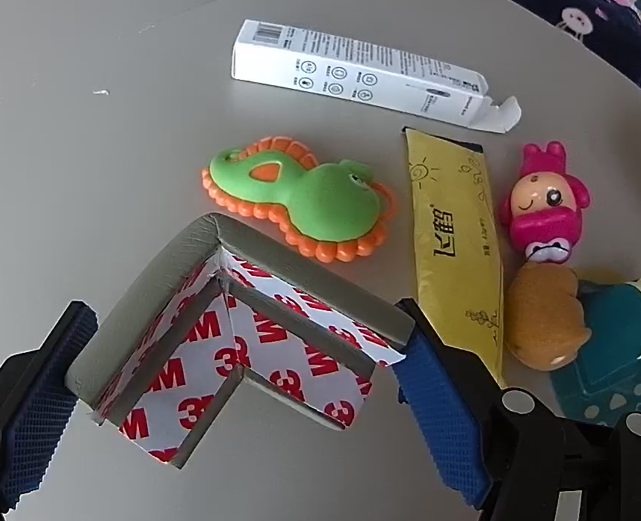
camera to the point at x=76, y=465 distance pls
about 13.2 cm

At what distance from the camera does the pink doll at x=545, y=204 appear?
about 19.1 cm

how much behind the corner guard at x=235, y=338 is the point at x=86, y=466
about 2.2 cm

